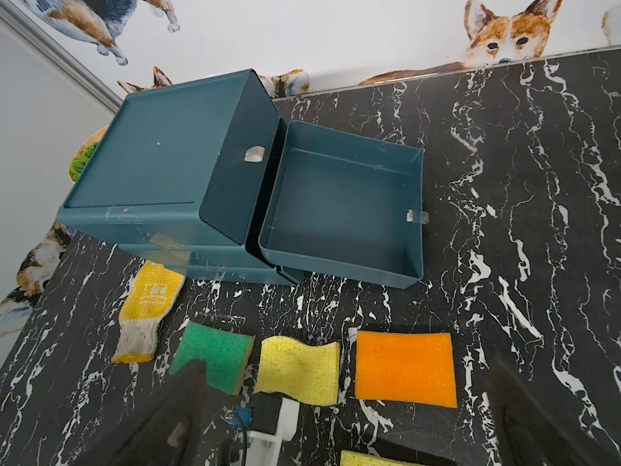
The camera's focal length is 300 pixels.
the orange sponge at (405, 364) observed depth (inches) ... 13.7
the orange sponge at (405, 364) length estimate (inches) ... 4.5
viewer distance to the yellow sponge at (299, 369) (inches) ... 14.9
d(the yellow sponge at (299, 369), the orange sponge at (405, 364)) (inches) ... 5.3
